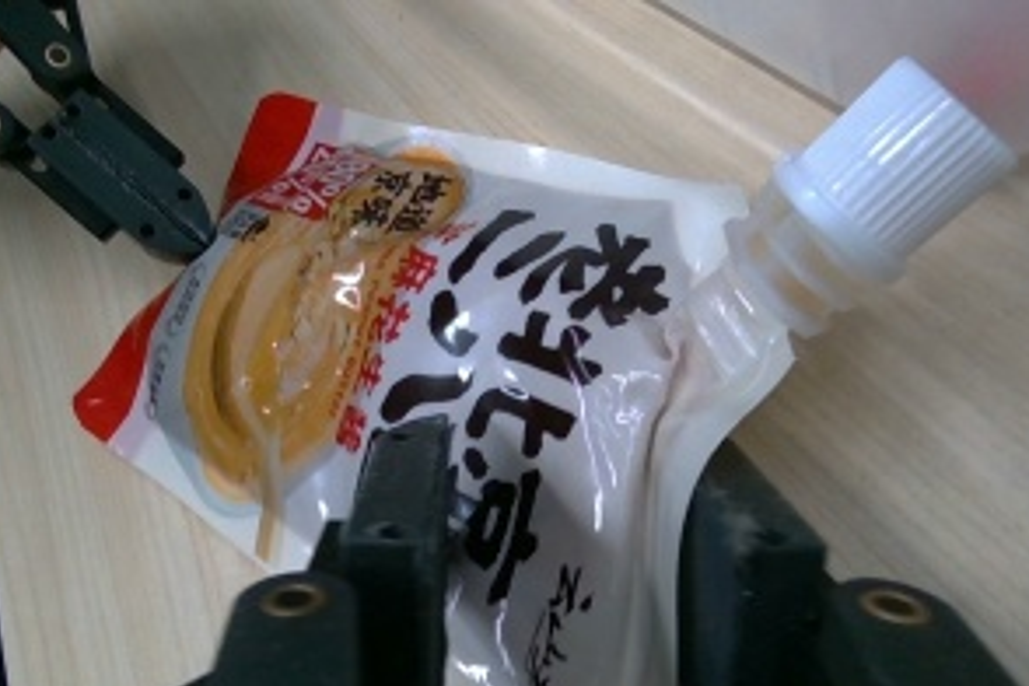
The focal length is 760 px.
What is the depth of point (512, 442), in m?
0.105
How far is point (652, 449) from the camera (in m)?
0.083
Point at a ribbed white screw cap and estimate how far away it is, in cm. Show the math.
Position in the image: (901, 162)
Endpoints: (842, 119), (942, 227)
Size in pixels = sqrt((942 - 842)^2 + (227 - 119)^2) = 147 px
True size: about 1.6 cm
Distance from the camera = focal length * true size / size in pixels = 760 * 1.6 / 147 = 8.3 cm
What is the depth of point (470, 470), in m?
0.095
